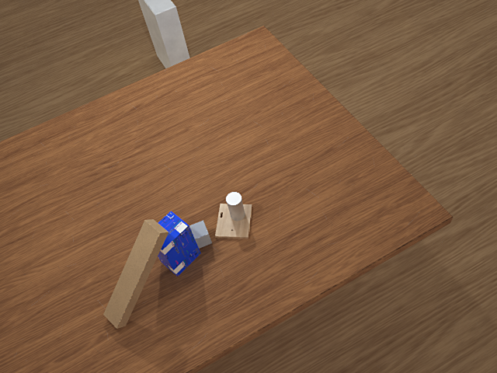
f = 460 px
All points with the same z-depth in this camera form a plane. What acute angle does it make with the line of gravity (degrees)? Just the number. 55
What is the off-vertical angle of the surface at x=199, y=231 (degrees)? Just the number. 90
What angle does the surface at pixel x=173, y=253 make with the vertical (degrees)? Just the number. 0
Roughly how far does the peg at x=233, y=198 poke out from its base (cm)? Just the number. 6.9
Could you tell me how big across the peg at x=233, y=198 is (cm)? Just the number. 3.4
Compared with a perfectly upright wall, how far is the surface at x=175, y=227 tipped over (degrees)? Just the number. 90
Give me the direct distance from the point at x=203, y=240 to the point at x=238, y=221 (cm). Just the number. 9.5
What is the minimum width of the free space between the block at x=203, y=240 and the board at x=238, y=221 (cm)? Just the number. 1.1
